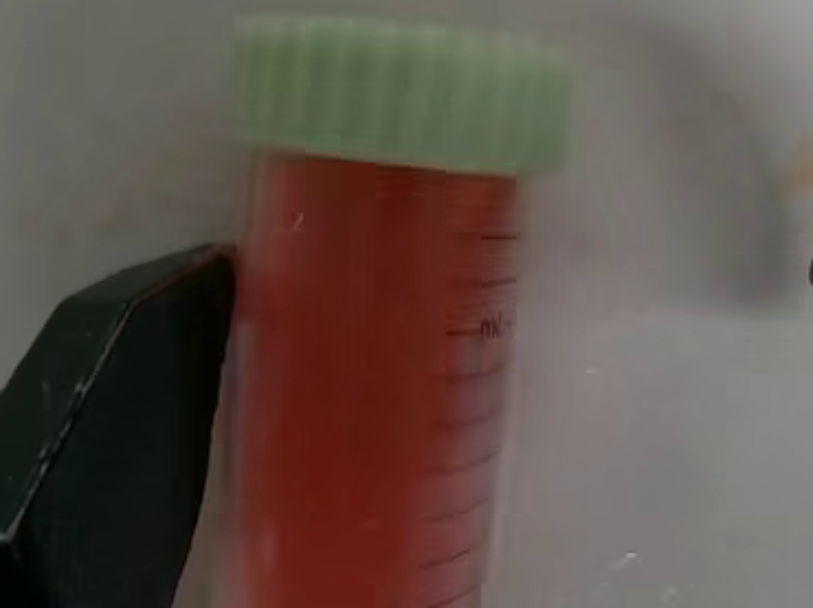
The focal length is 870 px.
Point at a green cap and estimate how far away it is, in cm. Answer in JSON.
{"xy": [354, 88], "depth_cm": 8.2}
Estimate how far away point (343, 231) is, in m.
0.09
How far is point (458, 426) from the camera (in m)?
0.09
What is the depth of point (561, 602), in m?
0.11
